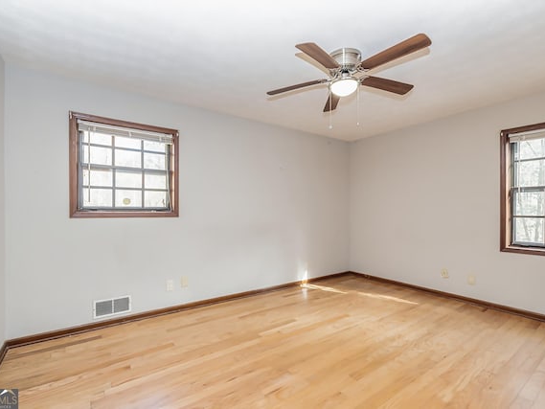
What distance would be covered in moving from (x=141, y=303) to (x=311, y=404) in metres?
2.16

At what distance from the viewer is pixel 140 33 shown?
2.03m

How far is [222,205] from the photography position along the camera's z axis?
3.78 m

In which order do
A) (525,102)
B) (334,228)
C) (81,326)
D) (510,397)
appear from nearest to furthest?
(510,397)
(81,326)
(525,102)
(334,228)

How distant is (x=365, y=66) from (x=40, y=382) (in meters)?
3.20

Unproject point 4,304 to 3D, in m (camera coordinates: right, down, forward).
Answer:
(-2.32, 0.86, 2.41)

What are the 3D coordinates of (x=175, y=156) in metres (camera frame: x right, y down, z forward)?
(-1.15, -0.57, 3.37)

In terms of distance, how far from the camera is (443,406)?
71.8 inches

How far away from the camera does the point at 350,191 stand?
535 cm

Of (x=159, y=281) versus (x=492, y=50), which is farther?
(x=159, y=281)

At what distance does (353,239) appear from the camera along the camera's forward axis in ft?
17.4

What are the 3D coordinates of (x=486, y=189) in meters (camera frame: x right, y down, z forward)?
(2.66, -0.19, 3.66)

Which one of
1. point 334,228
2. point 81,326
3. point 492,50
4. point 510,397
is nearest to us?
point 510,397

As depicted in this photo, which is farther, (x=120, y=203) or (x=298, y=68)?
(x=120, y=203)

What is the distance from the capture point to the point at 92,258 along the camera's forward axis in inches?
112

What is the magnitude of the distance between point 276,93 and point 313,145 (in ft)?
8.00

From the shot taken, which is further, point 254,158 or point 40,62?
point 254,158

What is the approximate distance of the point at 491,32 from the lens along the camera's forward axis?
2088mm

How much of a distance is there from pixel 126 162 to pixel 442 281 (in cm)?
437

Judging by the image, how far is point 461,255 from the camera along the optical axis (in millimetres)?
3910

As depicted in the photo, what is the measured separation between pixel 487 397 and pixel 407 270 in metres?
2.68

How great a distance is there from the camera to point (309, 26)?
6.52ft

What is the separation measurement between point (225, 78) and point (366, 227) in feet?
11.6
